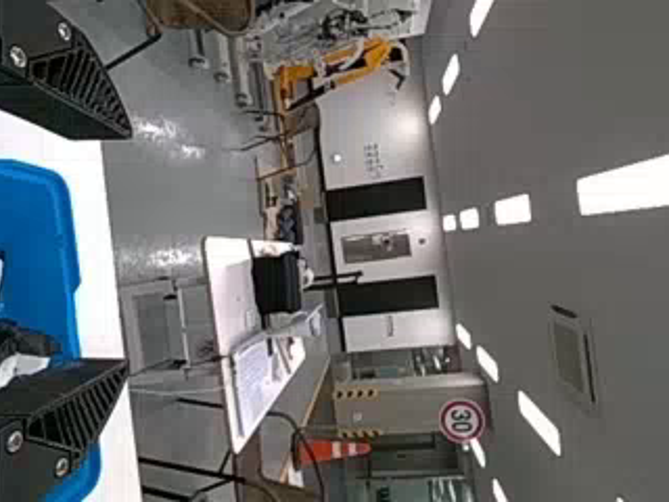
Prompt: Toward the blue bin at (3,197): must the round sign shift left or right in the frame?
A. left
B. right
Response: A.

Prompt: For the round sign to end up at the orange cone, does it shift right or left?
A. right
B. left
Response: B.

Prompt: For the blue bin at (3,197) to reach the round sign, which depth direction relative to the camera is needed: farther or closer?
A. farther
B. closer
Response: A.

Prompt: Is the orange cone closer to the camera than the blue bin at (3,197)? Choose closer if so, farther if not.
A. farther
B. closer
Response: A.

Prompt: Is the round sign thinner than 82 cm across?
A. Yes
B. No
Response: A.

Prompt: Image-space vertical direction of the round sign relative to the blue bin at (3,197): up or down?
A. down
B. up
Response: A.

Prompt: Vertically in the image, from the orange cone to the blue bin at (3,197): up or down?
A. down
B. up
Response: B.

